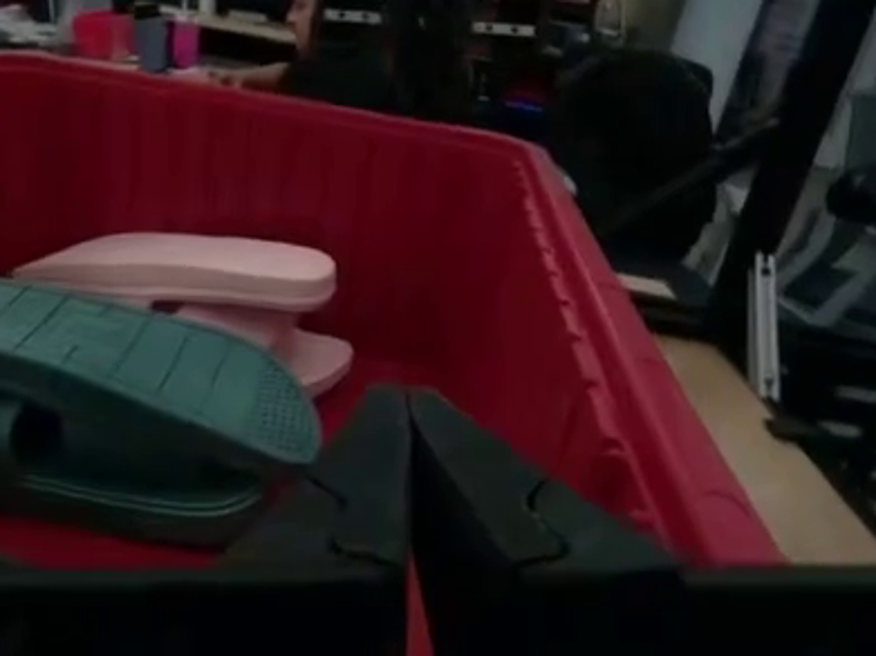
Relative to the gripper, is the pink slide located at [245, 283] on the left?
Yes

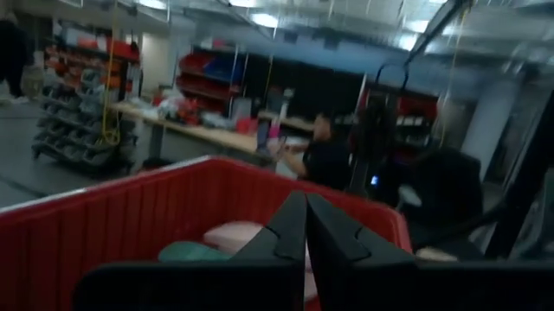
Relative to the gripper, is the red bin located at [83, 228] on the left?
Yes

